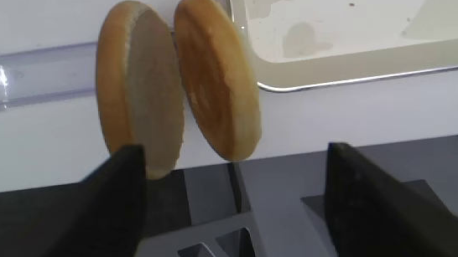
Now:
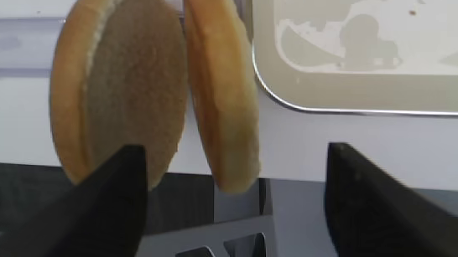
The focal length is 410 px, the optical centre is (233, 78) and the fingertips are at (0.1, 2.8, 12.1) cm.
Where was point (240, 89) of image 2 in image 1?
[244, 69]
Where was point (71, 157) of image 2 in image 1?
[119, 140]
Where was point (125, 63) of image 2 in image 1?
[143, 68]
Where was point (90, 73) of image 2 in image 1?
[127, 73]
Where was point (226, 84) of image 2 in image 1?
[232, 67]
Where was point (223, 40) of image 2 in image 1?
[224, 35]
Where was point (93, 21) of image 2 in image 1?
[122, 34]
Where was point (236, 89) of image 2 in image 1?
[241, 70]
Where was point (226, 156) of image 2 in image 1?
[237, 123]
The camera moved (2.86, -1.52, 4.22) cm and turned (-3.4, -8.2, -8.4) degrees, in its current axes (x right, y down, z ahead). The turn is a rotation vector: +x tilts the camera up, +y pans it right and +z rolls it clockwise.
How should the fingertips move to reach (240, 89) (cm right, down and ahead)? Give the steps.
Same point in image 1: (244, 69)
Lens distortion: small
With the camera's turn undone = (244, 69) rotated by (3.4, 8.2, 8.4) degrees = (306, 50)
Disparity in x = 306 - 240 = 66 px
Pixels from centre = 306 - 233 = 73 px
Depth = (focal length * move right - pixels from centre * move ahead) / disparity = (410 * 2.86 - 73 * 4.22) / 66 = (1172.6 - 308.06) / 66 = 864.54 / 66 = 13.1 cm
Right of the camera = (x - centre x) * depth / focal length = (240 - 233) * 13.1 / 410 = 0.2 cm
Down from the camera = (y - centre y) * depth / focal length = (89 - 78) * 13.1 / 410 = 0.4 cm
From the fingertips = (right, down, depth) - fingertips = (0.2, 0.4, 13.1) - (0.1, 2.8, 12.1) = (0.1, -2.4, 1.0) cm
Would closing now pinch that exact spot? no
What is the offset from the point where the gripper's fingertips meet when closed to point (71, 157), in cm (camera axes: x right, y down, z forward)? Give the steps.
Same point in image 1: (119, 140)
Lens distortion: small
With the camera's turn undone = (119, 140) rotated by (3.4, 8.2, 8.4) degrees = (175, 101)
Disparity in x = 175 - 71 = 104 px
Pixels from centre = 175 - 233 = -58 px
Depth = (focal length * move right - pixels from centre * move ahead) / disparity = (410 * 2.86 - (-58) * 4.22) / 104 = (1172.6 - (-244.76)) / 104 = 1417.36 / 104 = 13.6 cm
Right of the camera = (x - centre x) * depth / focal length = (71 - 233) * 13.6 / 410 = -5.4 cm
Down from the camera = (y - centre y) * depth / focal length = (157 - 78) * 13.6 / 410 = 2.6 cm
From the fingertips = (right, down, depth) - fingertips = (-5.4, 2.6, 13.6) - (0.1, 2.8, 12.1) = (-5.5, -0.2, 1.5) cm
Would closing now pinch that exact spot? no
